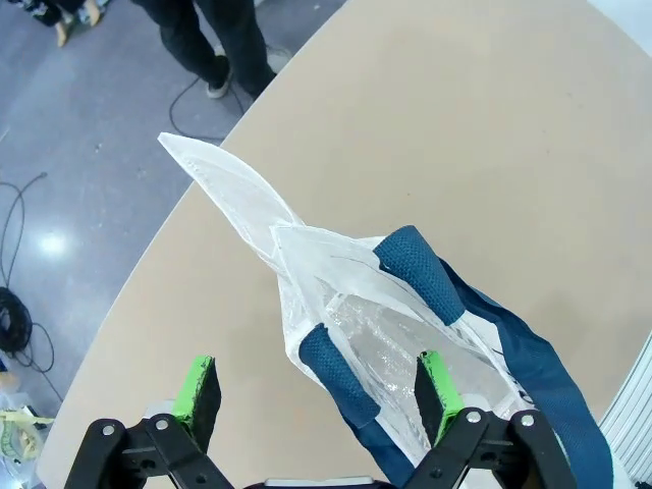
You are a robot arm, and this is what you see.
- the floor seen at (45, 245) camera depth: 140 cm
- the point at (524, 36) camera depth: 38 cm
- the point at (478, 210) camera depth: 37 cm
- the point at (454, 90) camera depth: 38 cm
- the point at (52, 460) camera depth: 40 cm
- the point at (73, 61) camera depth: 147 cm
